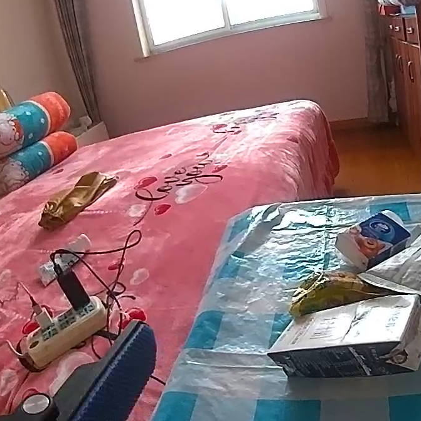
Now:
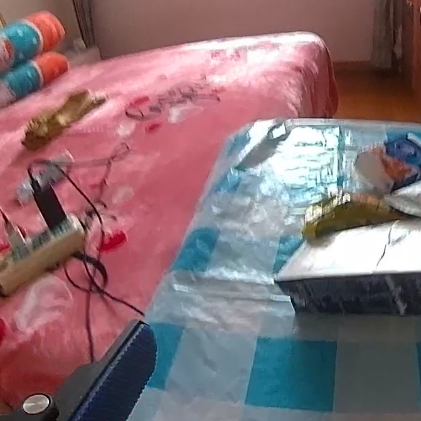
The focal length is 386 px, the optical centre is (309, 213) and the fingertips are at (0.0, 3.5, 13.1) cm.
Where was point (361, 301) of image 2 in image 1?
[335, 367]
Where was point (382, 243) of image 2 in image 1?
[349, 319]
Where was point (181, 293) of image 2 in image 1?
[194, 367]
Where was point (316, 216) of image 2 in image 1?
[300, 297]
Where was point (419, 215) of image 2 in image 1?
[388, 288]
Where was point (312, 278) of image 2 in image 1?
[295, 351]
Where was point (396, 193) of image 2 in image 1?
[369, 269]
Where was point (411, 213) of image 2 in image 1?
[382, 286]
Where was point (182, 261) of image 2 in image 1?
[193, 340]
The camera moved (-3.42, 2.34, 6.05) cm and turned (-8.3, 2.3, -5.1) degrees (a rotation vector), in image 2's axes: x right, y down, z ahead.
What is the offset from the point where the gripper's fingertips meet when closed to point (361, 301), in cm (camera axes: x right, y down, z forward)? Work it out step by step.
Same point in image 1: (335, 367)
Lens distortion: large, but it mostly cancels out here
With the camera's turn undone = (335, 367) rotated by (8.3, -2.3, 5.1) degrees = (308, 306)
Shift in x = 308 − 361 = -53 px
Pixels from centre = 308 − 309 = -1 px
Depth = (focal length × move right − pixels from centre × move ahead) ÷ shift = (386 × (-3.42) − (-1) × 6.05) ÷ (-53) = (-1320.12 − (-6.05)) ÷ (-53) = -1314.07 ÷ (-53) = 24.8 cm
Right of the camera = (x − centre x) × depth ÷ focal length = (361 − 309) × 24.8 ÷ 386 = 3.3 cm
Down from the camera = (y − centre y) × depth ÷ focal length = (301 − 213) × 24.8 ÷ 386 = 5.7 cm
Offset = (right, down, depth) − fingertips = (3.3, 5.7, 24.8) − (0.0, 3.5, 13.1) = (3.3, 2.2, 11.7) cm
If I closed now, would that point be between the fingertips? no
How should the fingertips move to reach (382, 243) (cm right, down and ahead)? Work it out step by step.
Same point in image 1: (349, 319)
Lens distortion: small
With the camera's turn undone = (349, 319) rotated by (8.3, -2.3, 5.1) degrees = (326, 263)
Shift in x = 326 − 382 = -56 px
Pixels from centre = 326 − 309 = 17 px
Depth = (focal length × move right − pixels from centre × move ahead) ÷ shift = (386 × (-3.42) − 17 × 6.05) ÷ (-56) = (-1320.12 − 102.85) ÷ (-56) = -1422.97 ÷ (-56) = 25.4 cm
Right of the camera = (x − centre x) × depth ÷ focal length = (382 − 309) × 25.4 ÷ 386 = 4.8 cm
Down from the camera = (y − centre y) × depth ÷ focal length = (243 − 213) × 25.4 ÷ 386 = 2.0 cm
Offset = (right, down, depth) − fingertips = (4.8, 2.0, 25.4) − (0.0, 3.5, 13.1) = (4.8, -1.5, 12.3) cm
If I closed now, would that point be between the fingertips? no
